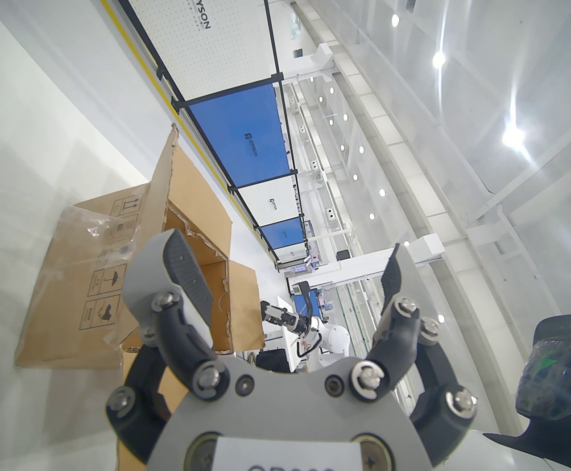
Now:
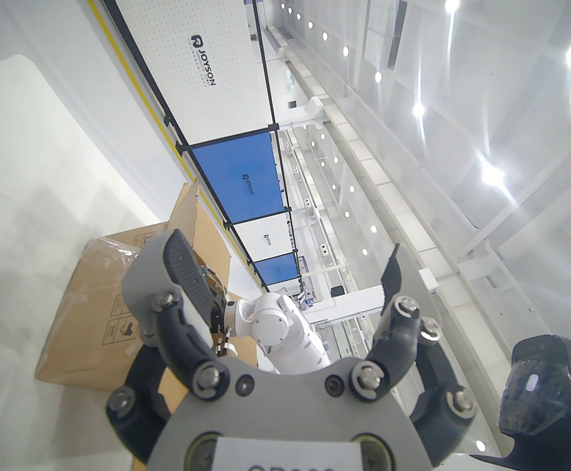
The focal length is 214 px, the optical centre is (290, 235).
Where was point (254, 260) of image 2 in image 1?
[260, 225]
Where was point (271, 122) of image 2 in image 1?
[274, 71]
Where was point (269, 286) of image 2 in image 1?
[276, 250]
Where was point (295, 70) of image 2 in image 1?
[302, 12]
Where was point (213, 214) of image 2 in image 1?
[216, 179]
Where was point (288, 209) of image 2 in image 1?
[294, 172]
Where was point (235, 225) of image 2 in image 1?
[240, 189]
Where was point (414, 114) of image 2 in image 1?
[433, 65]
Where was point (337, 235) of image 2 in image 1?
[344, 199]
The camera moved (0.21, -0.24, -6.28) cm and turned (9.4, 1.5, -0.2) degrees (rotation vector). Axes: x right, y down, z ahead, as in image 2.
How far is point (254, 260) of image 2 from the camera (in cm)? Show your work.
Same point in image 1: (260, 225)
Lens distortion: small
Corrected for the turn = (260, 225) rotated by (-9.4, -1.5, 0.2) degrees = (254, 260)
Shift in x = 254 - 254 = 0 px, too small to triangulate
Depth by eye ≈ 450.7 cm
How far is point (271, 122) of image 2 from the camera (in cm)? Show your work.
Same point in image 1: (274, 71)
Lens distortion: small
Corrected for the turn = (274, 71) rotated by (-9.4, -1.5, 0.2) degrees = (271, 121)
Shift in y = 121 - 122 = -1 px, too small to triangulate
Depth by eye ≈ 239.1 cm
